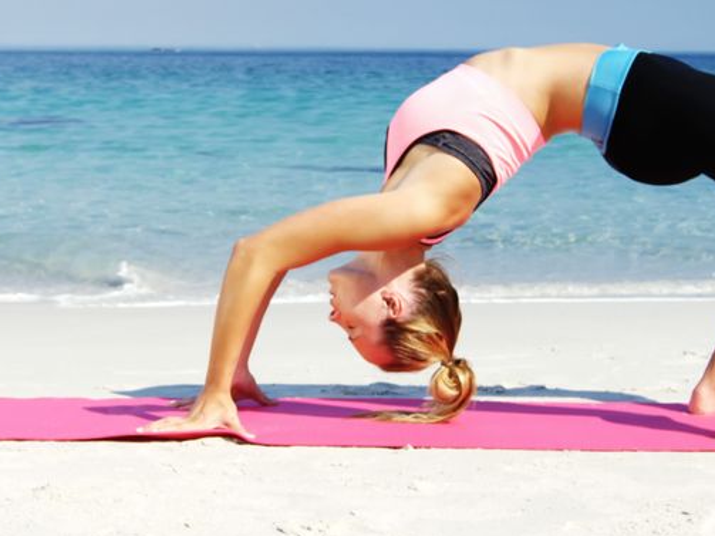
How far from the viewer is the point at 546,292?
747 cm

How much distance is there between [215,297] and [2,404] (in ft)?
10.3

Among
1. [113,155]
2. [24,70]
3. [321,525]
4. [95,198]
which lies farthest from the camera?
[24,70]

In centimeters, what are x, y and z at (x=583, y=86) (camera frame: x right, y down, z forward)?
(57, -46, 370)

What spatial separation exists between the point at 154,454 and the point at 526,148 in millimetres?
1211

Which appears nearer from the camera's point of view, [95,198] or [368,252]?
[368,252]

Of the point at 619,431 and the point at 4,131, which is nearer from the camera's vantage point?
the point at 619,431

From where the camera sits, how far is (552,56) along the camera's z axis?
377cm

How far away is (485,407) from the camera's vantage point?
13.8ft

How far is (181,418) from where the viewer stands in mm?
3699

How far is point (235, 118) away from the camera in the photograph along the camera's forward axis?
66.4 ft

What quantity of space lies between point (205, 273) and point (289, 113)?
13.6 m

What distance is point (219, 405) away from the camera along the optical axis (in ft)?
12.1

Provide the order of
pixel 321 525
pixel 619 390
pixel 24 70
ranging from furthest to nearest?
pixel 24 70
pixel 619 390
pixel 321 525

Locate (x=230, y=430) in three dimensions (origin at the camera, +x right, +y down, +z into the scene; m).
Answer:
(-0.32, 0.40, 3.62)

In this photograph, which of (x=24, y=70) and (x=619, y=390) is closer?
(x=619, y=390)

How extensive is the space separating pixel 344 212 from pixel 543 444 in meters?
0.77

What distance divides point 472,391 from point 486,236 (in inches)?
228

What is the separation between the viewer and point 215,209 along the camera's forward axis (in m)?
10.8

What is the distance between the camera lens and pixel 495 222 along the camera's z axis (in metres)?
10.1

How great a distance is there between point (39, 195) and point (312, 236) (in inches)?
328

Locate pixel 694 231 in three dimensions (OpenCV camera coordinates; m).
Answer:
(2.28, -0.25, 9.83)

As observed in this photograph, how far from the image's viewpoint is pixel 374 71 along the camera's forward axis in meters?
45.4
